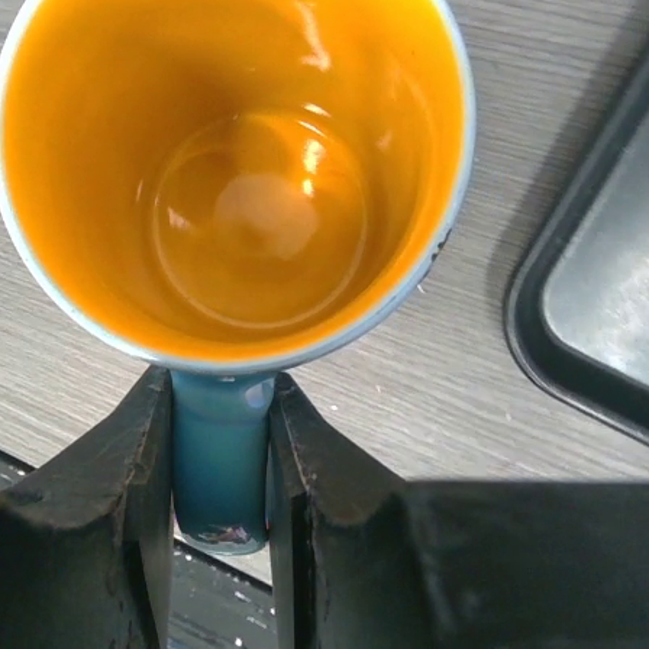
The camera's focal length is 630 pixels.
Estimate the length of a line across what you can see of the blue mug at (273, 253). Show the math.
Real size: about 7.0 cm
Endpoints: (19, 253), (438, 253)
Size in pixels = 438 - 19 = 419 px
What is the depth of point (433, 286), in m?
0.27
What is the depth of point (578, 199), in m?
0.24
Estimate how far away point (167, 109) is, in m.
0.15
